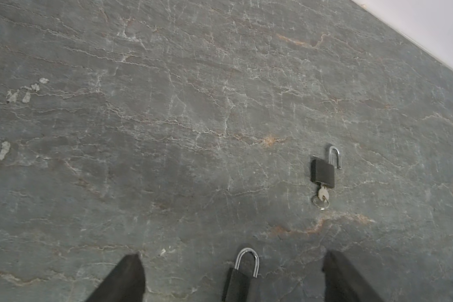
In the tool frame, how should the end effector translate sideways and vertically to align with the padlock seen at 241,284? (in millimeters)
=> 15 millimeters right / 179 millimeters down
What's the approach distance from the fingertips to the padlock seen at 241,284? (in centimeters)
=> about 11.4 centimeters
